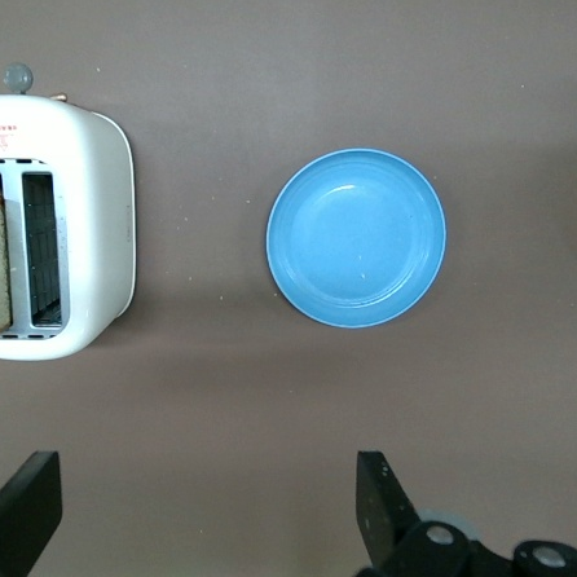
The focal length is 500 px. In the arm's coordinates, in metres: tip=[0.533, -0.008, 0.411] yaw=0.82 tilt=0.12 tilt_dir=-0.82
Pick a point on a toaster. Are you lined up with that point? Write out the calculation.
Toaster: pixel (96, 215)
Where the gripper would land: (236, 250)
Error right in the image ≈ -0.113 m
Error up in the image ≈ 0.057 m
Image right, in the arm's axes = (cos(yaw), sin(yaw)) = (cos(0.82), sin(0.82)) = (0.682, 0.731)
Image up, in the arm's axes = (-sin(yaw), cos(yaw)) = (-0.731, 0.682)
Move = error right × image right + error up × image up = -0.113 × (0.682, 0.731) + 0.057 × (-0.731, 0.682) = (-0.119, -0.044) m
New position = tip + move = (0.533, -0.008) + (-0.119, -0.044) = (0.414, -0.052) m
Distance to move = √((-0.119)² + (-0.044)²) = 0.127 m
Lined up (within 0.02 m)? 0.127 ≥ 0.02, so no
